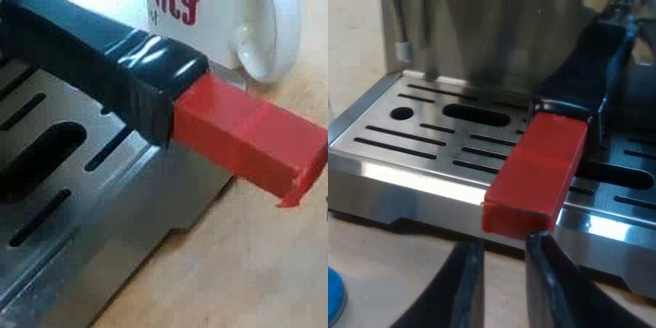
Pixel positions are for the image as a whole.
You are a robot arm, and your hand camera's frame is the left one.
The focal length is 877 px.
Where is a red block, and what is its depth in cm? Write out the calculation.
Position in the image: (250, 136)
Endpoints: (184, 92), (318, 176)
Apparent size = √((318 − 184)² + (176 − 92)²) = 158 px
Actual size ≈ 4.8 cm
Distance from the camera = focal length × actual size / apparent size = 877 × 4.8 / 158 = 26.6 cm
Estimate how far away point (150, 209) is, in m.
0.383
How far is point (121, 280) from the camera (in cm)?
37.7
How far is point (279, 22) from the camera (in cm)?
45.2
